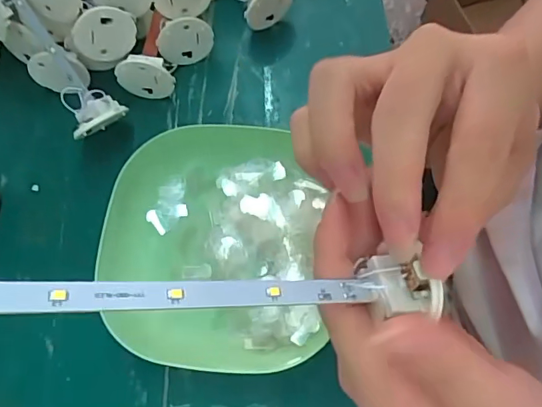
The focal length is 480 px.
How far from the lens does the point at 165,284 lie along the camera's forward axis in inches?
5.90

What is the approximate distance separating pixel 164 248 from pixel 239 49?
0.161 metres

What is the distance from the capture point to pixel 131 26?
309mm

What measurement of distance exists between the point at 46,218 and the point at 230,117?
0.140m

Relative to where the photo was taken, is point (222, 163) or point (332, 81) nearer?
point (332, 81)

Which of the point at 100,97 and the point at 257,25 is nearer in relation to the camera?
the point at 100,97

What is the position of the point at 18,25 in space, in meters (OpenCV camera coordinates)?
(-0.169, -0.119, 0.319)

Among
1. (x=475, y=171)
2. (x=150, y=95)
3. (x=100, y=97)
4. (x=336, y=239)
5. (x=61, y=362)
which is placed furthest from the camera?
(x=150, y=95)

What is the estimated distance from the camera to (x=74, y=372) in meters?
0.276

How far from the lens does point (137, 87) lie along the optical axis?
1.084ft

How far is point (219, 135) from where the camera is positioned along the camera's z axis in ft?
0.987

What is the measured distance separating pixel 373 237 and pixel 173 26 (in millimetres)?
210

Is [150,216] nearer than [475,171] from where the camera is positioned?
No

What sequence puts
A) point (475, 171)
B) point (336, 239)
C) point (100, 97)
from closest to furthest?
1. point (475, 171)
2. point (336, 239)
3. point (100, 97)

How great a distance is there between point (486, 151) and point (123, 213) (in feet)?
0.716

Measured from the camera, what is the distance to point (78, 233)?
0.311m

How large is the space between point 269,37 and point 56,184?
0.610 ft

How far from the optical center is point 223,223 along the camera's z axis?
299mm

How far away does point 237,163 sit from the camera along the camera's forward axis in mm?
312

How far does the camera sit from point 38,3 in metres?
0.299

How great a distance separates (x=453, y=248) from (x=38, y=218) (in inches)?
10.40

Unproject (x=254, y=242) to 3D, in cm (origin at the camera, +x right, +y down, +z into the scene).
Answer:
(-1.0, 2.4, 28.9)

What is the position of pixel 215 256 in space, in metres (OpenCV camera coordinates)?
(-0.034, 0.032, 0.292)
